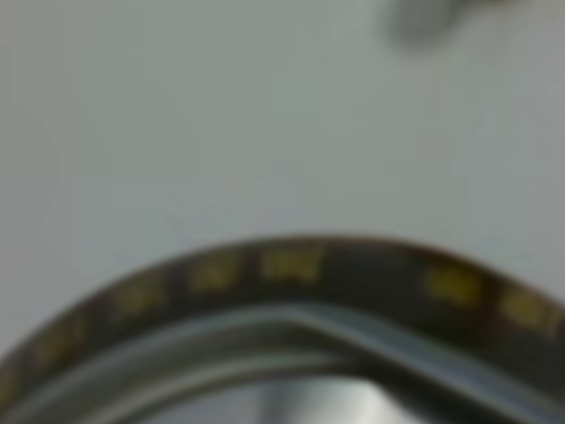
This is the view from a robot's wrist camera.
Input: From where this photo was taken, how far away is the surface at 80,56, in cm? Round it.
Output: The surface at 80,56 sits about 26 cm away.
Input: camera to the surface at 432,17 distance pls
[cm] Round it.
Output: Its depth is about 26 cm.
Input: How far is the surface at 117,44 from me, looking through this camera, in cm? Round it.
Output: It's roughly 26 cm from the lens.
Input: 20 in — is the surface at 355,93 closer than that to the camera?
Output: yes
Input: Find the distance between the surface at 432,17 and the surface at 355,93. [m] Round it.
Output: They're about 0.02 m apart.
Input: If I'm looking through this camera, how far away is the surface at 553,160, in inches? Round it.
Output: The depth is 10 in.
